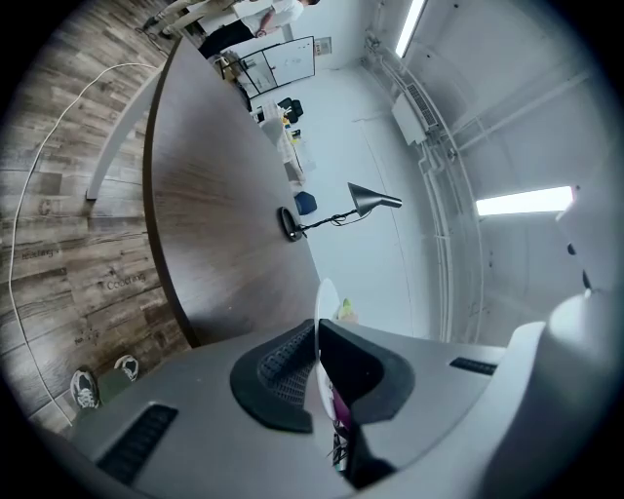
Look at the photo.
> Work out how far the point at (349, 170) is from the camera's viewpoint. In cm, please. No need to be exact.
roughly 251 cm
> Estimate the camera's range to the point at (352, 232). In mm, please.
roughly 2622 mm
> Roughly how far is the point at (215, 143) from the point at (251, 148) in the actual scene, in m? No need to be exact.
roughly 0.21 m
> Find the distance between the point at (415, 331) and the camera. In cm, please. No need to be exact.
roughly 269 cm
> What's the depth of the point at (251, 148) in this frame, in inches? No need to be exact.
roughly 16 in
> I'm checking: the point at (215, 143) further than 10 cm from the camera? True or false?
true
